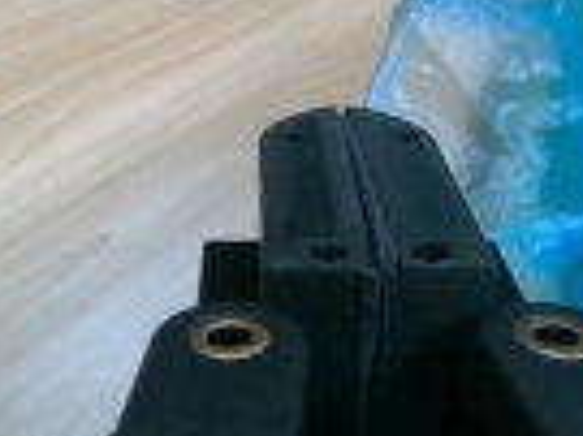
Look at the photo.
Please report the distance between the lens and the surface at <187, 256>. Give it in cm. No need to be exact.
34 centimetres.
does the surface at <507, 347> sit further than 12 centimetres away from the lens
No.
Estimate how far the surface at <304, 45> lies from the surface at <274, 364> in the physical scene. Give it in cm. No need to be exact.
37 centimetres.
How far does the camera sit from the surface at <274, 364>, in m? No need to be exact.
0.07 metres.
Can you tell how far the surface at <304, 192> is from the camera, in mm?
94 millimetres.
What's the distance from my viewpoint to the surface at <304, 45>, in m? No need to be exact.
0.43 metres.
